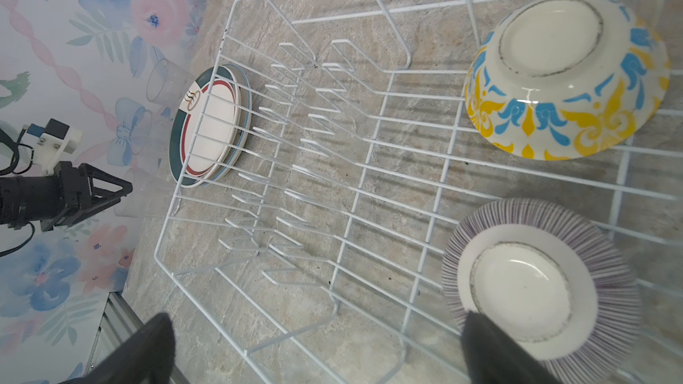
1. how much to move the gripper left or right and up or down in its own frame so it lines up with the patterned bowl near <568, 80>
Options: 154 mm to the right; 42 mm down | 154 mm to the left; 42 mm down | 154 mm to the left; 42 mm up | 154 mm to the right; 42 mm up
154 mm to the right; 42 mm up
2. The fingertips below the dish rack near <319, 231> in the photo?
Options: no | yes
yes
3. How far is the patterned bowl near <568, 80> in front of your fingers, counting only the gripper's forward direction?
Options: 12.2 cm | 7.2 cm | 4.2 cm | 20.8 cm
12.2 cm
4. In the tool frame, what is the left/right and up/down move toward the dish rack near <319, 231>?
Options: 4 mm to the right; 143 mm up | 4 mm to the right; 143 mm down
4 mm to the right; 143 mm down
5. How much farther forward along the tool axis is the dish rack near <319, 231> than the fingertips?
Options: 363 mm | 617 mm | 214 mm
214 mm
